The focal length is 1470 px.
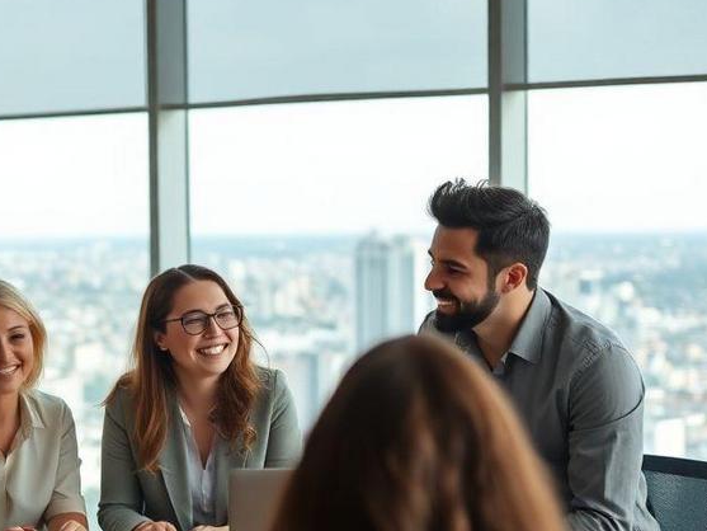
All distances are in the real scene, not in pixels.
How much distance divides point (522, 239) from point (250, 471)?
4.18 feet

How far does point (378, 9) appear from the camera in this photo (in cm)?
542

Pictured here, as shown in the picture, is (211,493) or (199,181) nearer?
(211,493)

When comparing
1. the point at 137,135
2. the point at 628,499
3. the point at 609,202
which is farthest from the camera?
the point at 137,135

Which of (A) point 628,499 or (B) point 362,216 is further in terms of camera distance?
(B) point 362,216

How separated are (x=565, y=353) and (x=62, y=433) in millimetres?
1253

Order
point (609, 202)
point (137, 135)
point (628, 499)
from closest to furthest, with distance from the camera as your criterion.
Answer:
point (628, 499)
point (609, 202)
point (137, 135)

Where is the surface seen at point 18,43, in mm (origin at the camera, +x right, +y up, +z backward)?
(-1442, 956, -6269)

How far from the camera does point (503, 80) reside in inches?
204

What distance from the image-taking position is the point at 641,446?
328cm

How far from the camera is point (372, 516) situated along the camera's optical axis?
1.31 meters

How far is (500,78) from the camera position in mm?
5168

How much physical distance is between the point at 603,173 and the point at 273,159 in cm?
132

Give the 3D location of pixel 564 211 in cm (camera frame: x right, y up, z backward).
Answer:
(73, 19, -524)

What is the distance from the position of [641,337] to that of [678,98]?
2.72 feet

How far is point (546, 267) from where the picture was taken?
5290mm

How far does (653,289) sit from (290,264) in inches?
57.4

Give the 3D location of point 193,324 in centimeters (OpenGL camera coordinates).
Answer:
(-39, -14, -358)

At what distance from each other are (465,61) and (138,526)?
2513 millimetres

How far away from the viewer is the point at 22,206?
6.43 meters

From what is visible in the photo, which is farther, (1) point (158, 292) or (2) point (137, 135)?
(2) point (137, 135)

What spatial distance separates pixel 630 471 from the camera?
3.21 metres

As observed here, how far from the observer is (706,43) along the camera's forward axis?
487 centimetres
